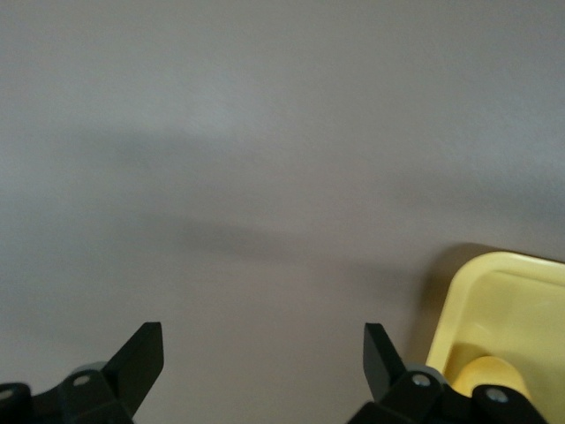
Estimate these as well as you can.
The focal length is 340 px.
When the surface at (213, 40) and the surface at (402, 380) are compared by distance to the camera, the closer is the surface at (402, 380).
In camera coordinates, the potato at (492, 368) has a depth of 10.8 inches.
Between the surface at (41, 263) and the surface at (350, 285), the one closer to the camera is the surface at (350, 285).
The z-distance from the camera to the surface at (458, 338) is 11.6 inches.
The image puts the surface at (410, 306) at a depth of 11.9 inches.
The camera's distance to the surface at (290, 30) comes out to 11.3 inches.
